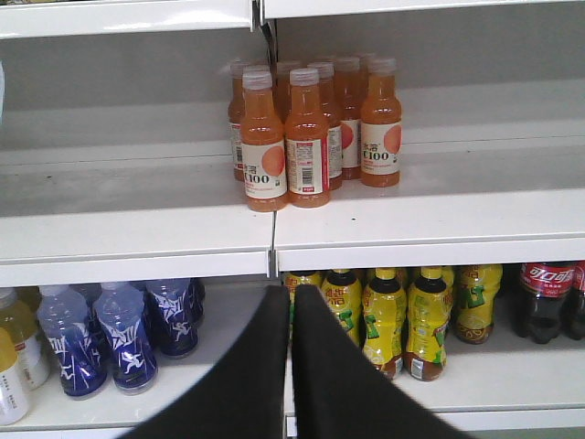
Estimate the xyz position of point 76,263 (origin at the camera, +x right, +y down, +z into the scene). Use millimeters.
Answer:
(-270, 73, 574)

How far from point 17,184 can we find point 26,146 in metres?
0.088

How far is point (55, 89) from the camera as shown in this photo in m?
0.828

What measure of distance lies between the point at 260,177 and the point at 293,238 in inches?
4.33

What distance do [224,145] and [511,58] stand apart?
0.542 m

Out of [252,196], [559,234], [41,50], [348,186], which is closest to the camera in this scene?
[559,234]

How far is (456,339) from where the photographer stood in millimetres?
815

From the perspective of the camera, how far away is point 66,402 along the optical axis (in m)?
0.743

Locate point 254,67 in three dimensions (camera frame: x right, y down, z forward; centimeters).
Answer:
(-5.4, -20.9, 67.9)

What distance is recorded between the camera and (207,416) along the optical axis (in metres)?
0.062

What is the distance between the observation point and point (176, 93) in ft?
2.734

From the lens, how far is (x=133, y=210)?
70.1cm

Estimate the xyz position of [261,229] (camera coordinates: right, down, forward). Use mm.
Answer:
(-40, 32, 625)

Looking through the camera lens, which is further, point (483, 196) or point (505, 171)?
point (505, 171)

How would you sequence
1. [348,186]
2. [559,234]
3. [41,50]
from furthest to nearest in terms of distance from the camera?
[41,50] > [348,186] > [559,234]

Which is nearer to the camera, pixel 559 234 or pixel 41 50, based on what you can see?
pixel 559 234

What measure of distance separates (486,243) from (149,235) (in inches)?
17.40

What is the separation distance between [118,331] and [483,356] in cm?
60.5

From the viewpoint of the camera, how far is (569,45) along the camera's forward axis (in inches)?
31.05

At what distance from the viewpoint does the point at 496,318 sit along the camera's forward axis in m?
0.857

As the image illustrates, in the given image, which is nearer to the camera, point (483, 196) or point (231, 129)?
point (483, 196)

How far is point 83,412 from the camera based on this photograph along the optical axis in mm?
723

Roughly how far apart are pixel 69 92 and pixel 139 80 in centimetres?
13.1
